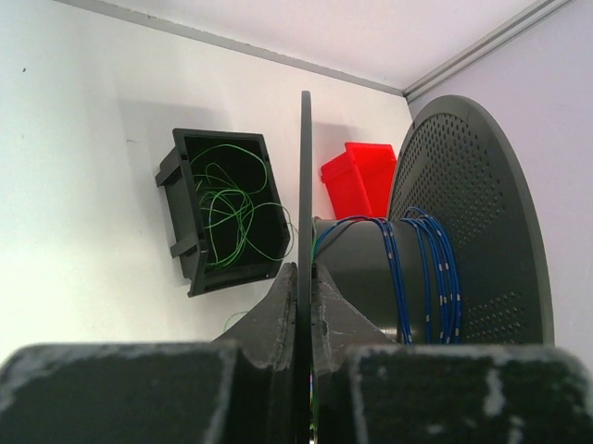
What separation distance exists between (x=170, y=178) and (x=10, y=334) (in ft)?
0.706

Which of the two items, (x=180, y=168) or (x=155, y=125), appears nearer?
(x=180, y=168)

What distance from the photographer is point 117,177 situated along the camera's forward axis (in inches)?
18.32

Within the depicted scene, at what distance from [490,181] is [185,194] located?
369 mm

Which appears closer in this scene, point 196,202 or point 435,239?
point 435,239

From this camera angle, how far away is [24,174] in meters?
0.409

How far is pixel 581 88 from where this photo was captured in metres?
0.719

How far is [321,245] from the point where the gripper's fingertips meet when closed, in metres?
0.028

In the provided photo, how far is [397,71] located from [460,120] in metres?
0.792

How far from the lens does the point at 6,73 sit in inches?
16.82

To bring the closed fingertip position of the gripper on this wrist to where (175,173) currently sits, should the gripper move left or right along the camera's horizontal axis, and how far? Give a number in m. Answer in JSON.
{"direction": "left", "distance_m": 0.140}

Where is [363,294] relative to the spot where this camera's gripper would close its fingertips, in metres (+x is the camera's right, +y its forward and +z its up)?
(0.024, 0.013, -0.012)

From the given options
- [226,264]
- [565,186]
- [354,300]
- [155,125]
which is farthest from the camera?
[565,186]

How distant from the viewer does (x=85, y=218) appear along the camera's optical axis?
43.2 centimetres

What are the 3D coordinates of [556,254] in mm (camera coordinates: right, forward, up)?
(515, 765, -65)

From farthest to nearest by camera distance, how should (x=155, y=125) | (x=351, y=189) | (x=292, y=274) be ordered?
(x=351, y=189), (x=155, y=125), (x=292, y=274)

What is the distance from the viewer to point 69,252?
16.22 inches

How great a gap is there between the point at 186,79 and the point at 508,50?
665 mm

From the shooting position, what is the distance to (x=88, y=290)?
0.412 meters

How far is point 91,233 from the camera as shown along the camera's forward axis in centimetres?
43.0

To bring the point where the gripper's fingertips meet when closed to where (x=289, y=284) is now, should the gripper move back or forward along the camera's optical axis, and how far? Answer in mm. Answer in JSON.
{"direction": "back", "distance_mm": 32}

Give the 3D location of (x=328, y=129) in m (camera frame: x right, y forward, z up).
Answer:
(0.059, 0.732, 0.171)

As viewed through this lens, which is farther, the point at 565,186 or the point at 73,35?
the point at 565,186

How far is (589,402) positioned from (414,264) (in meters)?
0.139

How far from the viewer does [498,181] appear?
13.2 cm

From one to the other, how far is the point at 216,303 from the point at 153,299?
77 mm

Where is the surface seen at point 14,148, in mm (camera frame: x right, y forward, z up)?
(-286, 410, 75)
